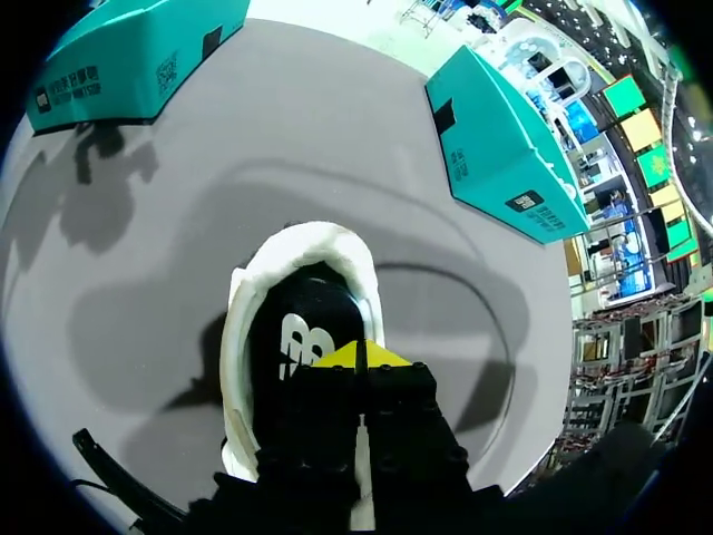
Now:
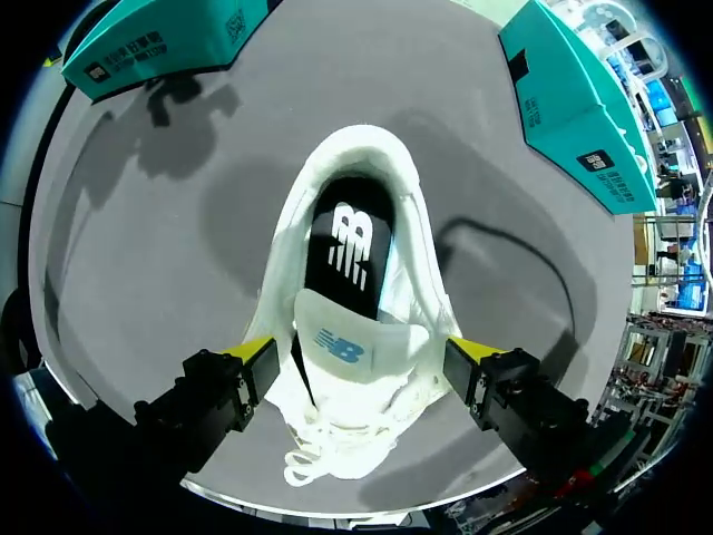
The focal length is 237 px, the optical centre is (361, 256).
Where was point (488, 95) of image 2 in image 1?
[413, 149]
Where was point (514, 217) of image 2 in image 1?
[446, 273]
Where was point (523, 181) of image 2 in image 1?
[451, 234]
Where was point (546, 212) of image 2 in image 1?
[477, 259]
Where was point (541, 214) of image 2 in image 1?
[473, 263]
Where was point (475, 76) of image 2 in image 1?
[400, 130]
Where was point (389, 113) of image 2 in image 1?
[312, 179]
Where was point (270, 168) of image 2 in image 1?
[188, 246]
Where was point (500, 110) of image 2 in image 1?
[425, 164]
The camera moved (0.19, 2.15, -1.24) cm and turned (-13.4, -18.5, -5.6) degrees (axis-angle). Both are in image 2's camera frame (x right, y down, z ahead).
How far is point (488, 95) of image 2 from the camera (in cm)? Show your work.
Match in image 1: (413, 149)
Lens distortion: too large to triangulate
Depth by eye ≈ 23.4 cm
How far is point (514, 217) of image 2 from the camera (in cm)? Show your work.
Match in image 1: (446, 273)
Lens distortion: too large to triangulate
Depth by eye ≈ 23.6 cm
